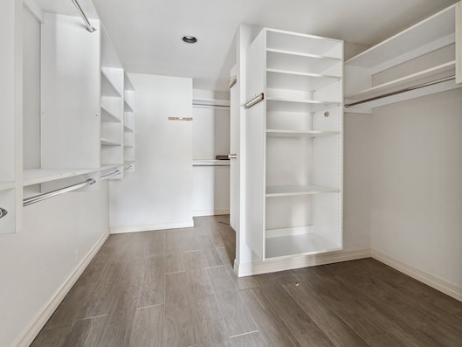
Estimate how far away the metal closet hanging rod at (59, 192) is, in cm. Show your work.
Endpoints: (22, 203), (95, 179)
Actual size ≈ 40.8 cm
Apparent size = √((95 - 22)² + (203 - 179)²) = 77 px
Focal length ≈ 210 px
Depth = focal length · actual size / apparent size = 210 · 40.8 / 77 = 111.3 cm
